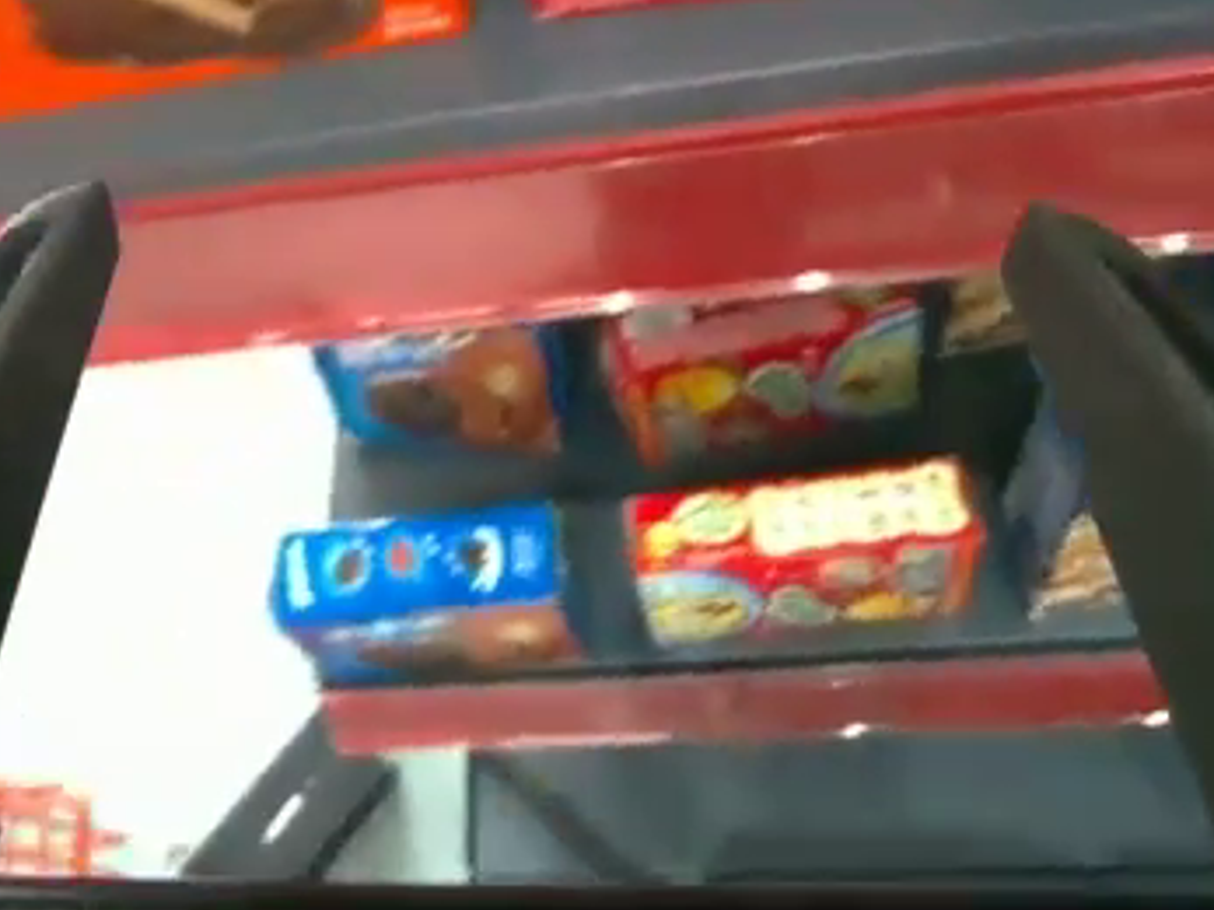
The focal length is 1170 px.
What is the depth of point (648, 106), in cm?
22.2
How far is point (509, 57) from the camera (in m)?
0.23
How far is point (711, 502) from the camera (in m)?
0.51
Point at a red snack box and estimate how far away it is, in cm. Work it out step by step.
Location: (785, 558)
Edges: (637, 575), (981, 532)
Span in pixels = √((981 - 637)² + (575 - 532)²) = 347 px
True span ≈ 14.2 cm
Distance = focal length × true span / span in pixels = 1170 × 14.2 / 347 = 47.9 cm
